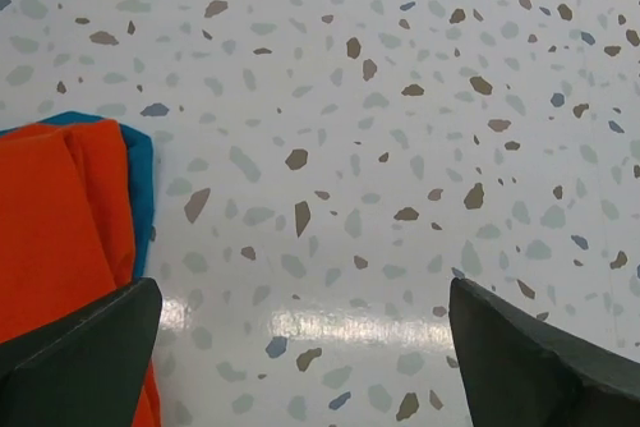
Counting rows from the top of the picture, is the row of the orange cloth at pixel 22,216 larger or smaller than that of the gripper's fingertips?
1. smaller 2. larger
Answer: 1
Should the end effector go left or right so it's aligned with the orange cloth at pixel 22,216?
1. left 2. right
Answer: 1
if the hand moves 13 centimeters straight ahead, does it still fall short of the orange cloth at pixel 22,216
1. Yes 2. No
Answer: 2
